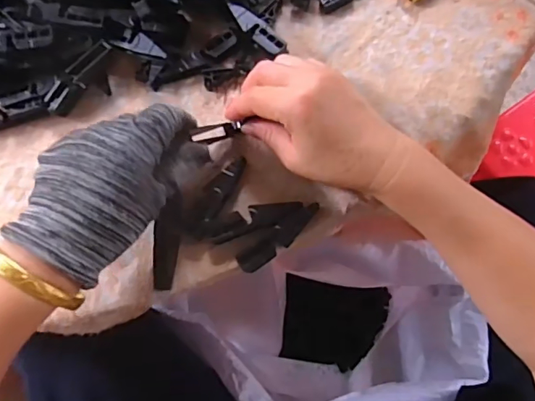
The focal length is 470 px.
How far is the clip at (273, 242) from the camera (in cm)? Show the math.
Edges: (241, 269), (318, 205)
Actual span ~ 7.0 cm
Apparent span = sqrt((318 - 241)**2 + (269 - 205)**2) = 100 px
Distance = focal length * actual span / apparent span = 470 * 7.0 / 100 = 32.9 cm
